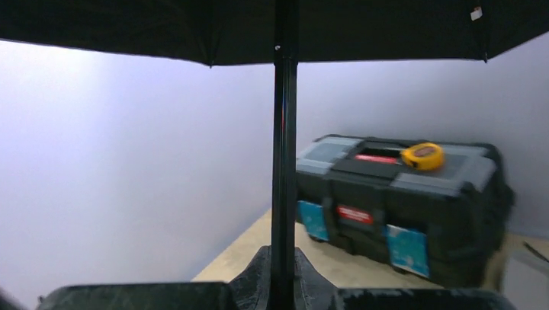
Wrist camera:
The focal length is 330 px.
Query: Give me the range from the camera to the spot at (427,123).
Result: About 643 mm
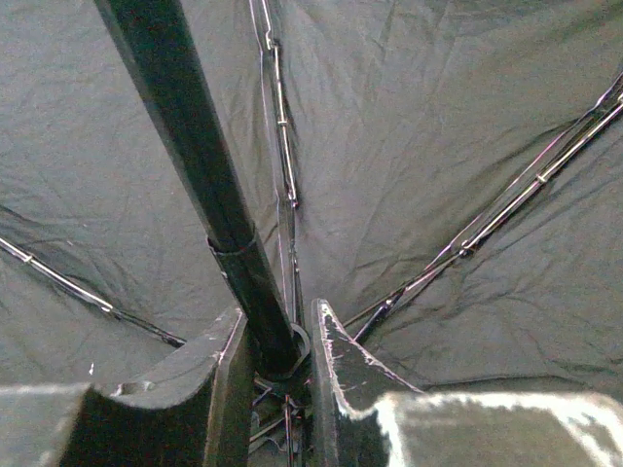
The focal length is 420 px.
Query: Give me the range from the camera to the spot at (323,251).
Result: About 243 mm
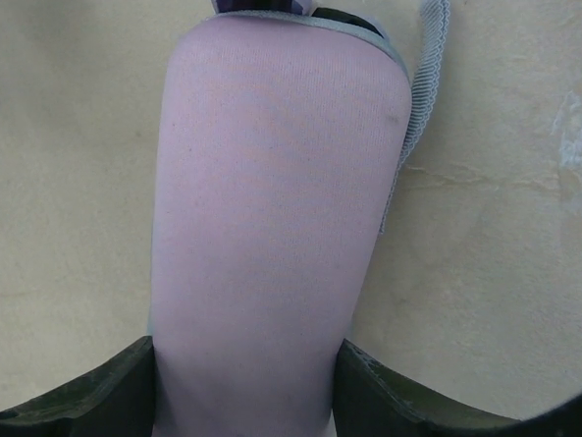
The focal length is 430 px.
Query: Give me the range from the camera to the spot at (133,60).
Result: About 180 mm
